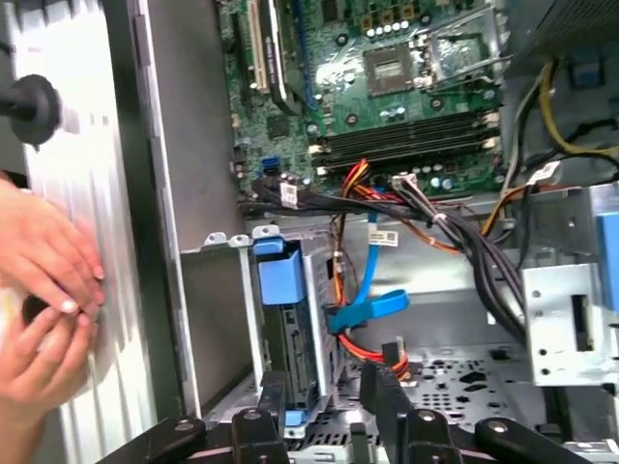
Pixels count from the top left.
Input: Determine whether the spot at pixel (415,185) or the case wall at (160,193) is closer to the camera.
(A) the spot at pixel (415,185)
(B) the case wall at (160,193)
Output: B
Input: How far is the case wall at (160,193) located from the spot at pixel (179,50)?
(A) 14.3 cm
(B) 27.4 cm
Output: A
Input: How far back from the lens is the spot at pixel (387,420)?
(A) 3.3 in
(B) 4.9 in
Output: B
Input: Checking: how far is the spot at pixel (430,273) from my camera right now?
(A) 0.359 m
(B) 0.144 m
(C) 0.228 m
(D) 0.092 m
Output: A
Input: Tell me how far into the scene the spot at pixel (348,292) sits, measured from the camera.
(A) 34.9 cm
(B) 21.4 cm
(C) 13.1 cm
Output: A
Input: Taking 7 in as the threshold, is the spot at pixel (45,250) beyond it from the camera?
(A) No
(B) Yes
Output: B
